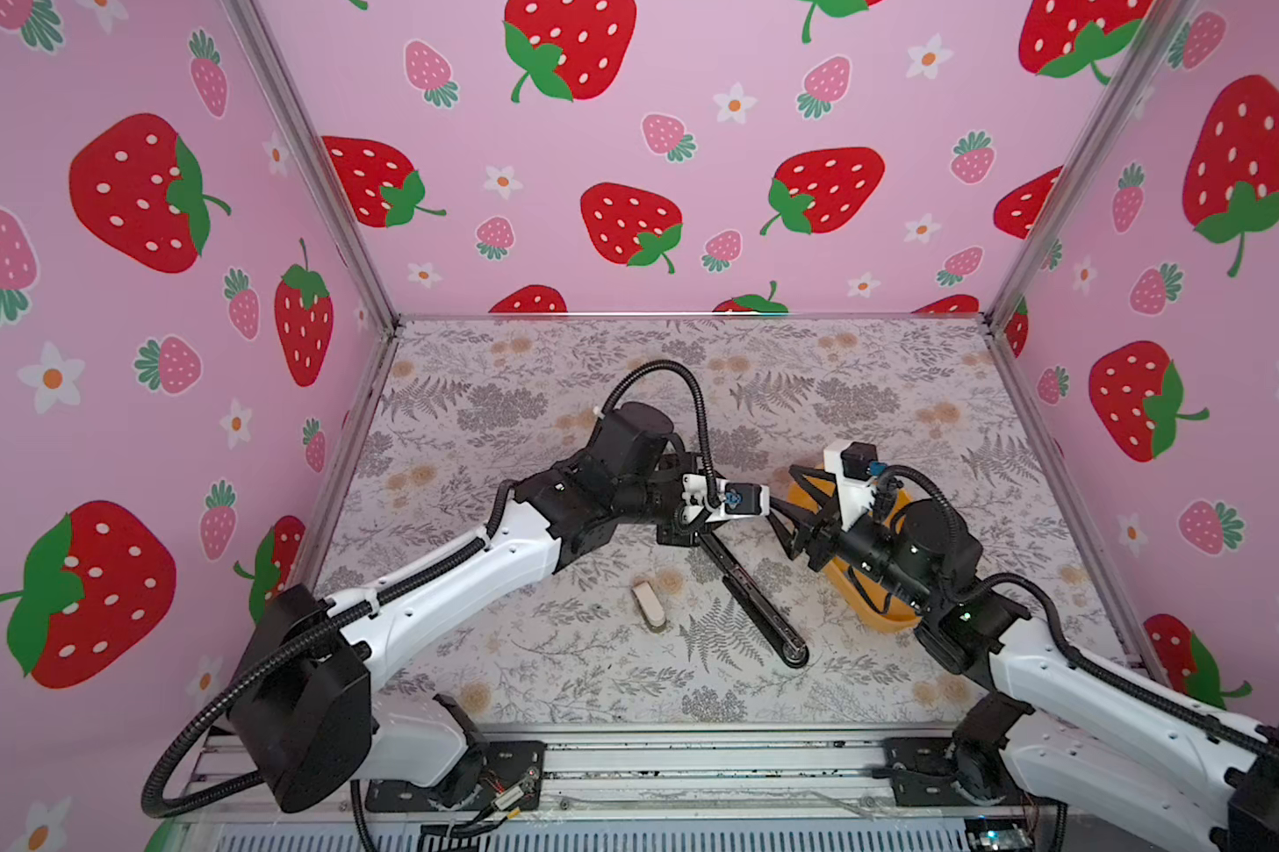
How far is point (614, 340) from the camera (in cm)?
120.6
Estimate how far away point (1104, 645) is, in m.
0.862
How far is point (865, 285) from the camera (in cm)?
122.6
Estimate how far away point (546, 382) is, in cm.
114.4
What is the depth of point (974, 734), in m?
0.659
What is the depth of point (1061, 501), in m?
1.020
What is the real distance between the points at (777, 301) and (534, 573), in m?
0.836
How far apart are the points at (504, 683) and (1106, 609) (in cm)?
83.5
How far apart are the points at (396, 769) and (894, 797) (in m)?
0.550
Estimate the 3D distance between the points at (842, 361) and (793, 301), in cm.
16.4
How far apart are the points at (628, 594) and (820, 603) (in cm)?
26.8
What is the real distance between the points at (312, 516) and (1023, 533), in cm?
110.0
